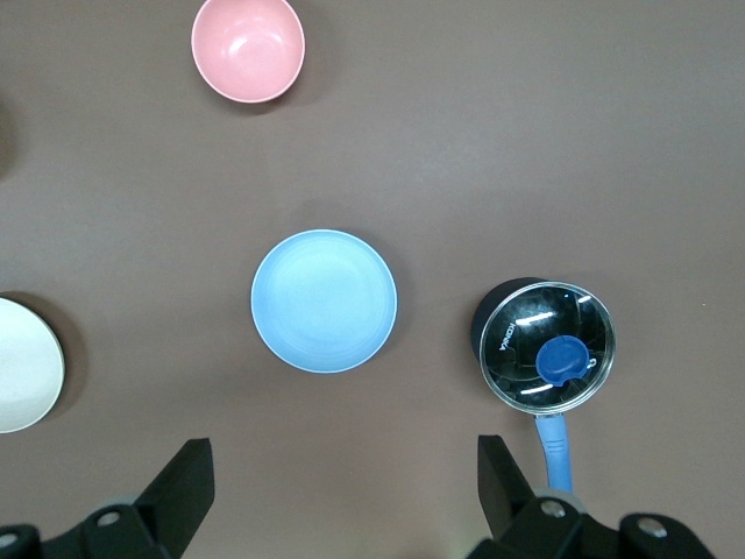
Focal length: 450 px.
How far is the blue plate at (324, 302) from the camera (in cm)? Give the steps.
Real size ≈ 19.9 cm
Opposite edges: (252, 301), (396, 301)
Size in the image = 396 − 252 = 144 px
Depth = focal length × real size / size in the image = 450 × 19.9 / 144 = 62.2 cm
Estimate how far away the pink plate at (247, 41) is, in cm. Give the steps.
Real size ≈ 13.9 cm
Opposite edges: (192, 51), (304, 51)
Size in the image = 304 − 192 = 112 px
Depth = focal length × real size / size in the image = 450 × 13.9 / 112 = 55.8 cm
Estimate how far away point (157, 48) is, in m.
0.590
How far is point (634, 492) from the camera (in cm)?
68.0
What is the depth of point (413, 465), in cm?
67.3
